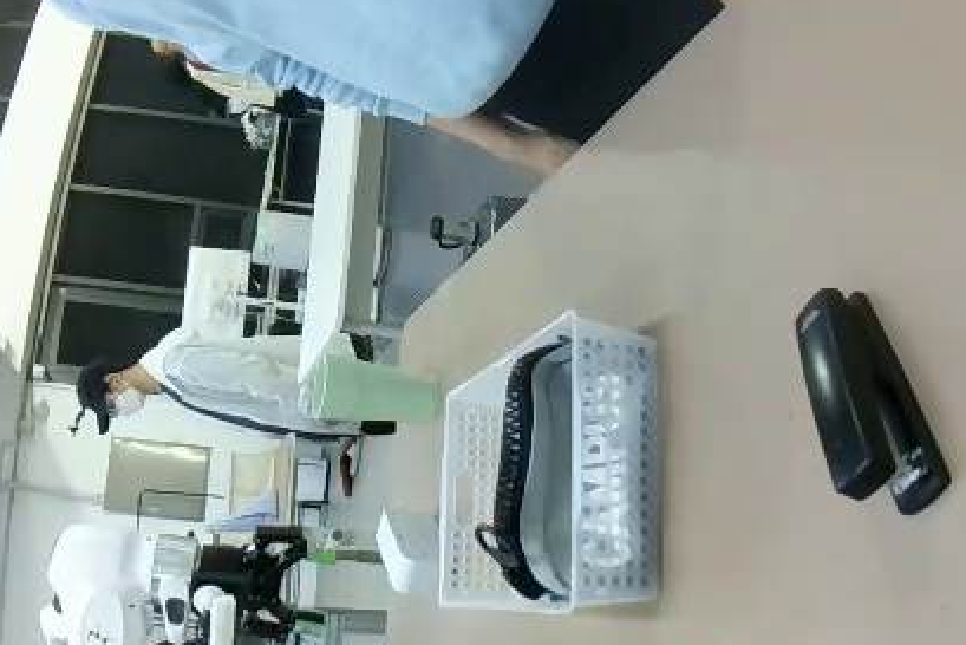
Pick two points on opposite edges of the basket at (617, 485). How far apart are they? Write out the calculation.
Physical size ≈ 21.2 cm
Edge pixels: (550, 327), (550, 613)
Size in pixels = 613 - 327 = 286 px
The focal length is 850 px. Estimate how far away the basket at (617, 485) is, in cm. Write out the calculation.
Distance from the camera = focal length * physical size / size in pixels = 850 * 21.2 / 286 = 63.0 cm
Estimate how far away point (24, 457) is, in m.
4.85
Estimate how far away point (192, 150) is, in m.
5.09
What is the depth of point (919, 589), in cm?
35.0
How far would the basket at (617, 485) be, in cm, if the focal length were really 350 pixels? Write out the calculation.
Distance from the camera = focal length * physical size / size in pixels = 350 * 21.2 / 286 = 25.9 cm
